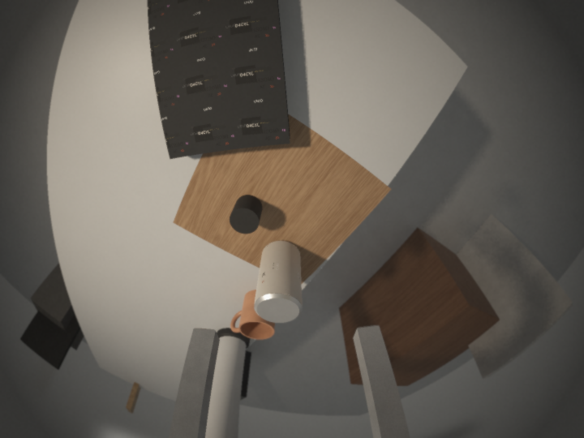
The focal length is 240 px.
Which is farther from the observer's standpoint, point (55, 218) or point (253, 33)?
point (55, 218)

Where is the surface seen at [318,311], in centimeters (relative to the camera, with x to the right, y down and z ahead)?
(20.9, 73.1, 178.4)

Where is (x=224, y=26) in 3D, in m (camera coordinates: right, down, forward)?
(-0.077, -0.220, 0.202)

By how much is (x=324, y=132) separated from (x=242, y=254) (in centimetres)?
24.6

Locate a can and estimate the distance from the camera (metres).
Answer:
(279, 283), 0.306 metres

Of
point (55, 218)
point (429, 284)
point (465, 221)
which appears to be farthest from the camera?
point (465, 221)

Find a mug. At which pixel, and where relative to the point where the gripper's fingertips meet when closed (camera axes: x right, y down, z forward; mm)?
(251, 315), offset (-71, 111, 281)

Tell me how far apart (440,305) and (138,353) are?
136.8cm

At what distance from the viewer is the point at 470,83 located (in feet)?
2.931

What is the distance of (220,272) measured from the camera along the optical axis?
0.435m

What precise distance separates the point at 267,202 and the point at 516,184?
1.896 meters

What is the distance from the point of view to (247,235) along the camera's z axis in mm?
389

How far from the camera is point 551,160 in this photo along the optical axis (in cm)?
104.9

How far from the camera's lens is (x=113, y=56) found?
0.225 m

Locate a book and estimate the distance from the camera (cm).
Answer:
(218,74), 23.3 cm

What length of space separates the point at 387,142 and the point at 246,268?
0.320 m

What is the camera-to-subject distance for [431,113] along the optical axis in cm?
27.9

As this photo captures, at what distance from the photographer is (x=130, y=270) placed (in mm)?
444

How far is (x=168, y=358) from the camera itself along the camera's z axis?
0.678 metres

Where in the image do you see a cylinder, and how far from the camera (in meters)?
(246, 214), 0.319 meters

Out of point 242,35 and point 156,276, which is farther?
point 156,276
